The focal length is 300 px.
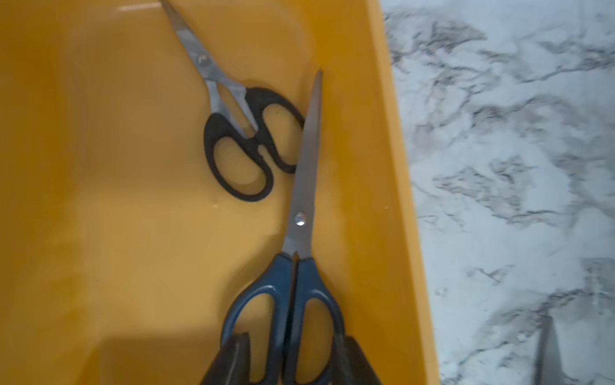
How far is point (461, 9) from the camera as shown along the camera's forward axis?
207mm

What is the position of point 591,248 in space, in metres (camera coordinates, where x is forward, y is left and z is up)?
(0.220, -0.194, -0.035)

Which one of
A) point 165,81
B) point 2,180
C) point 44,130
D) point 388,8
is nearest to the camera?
point 2,180

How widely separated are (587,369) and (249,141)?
0.26 meters

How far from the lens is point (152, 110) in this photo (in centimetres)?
16.4

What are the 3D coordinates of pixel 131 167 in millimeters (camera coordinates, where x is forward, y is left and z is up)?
(161, 98, 13)

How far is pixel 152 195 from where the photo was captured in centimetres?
16.3

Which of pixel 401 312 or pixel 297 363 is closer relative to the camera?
pixel 401 312

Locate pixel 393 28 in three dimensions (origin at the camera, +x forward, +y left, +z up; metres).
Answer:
(0.196, -0.055, 0.100)

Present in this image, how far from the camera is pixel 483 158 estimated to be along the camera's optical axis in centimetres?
20.6

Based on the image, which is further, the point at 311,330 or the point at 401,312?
the point at 311,330

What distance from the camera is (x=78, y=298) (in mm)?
150

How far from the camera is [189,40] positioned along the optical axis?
16.5 cm

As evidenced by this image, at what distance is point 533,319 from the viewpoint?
21.0cm

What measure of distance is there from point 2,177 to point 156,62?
0.09 meters

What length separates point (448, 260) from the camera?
19.9 cm

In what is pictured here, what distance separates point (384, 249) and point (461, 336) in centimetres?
10.3

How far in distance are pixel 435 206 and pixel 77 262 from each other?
0.682 ft

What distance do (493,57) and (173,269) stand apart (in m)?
0.24

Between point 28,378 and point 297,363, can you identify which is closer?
point 28,378

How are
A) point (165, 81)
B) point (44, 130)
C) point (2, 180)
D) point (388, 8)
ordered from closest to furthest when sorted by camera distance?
point (2, 180) < point (44, 130) < point (165, 81) < point (388, 8)

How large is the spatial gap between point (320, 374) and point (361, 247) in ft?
0.24

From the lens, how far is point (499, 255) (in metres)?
0.21
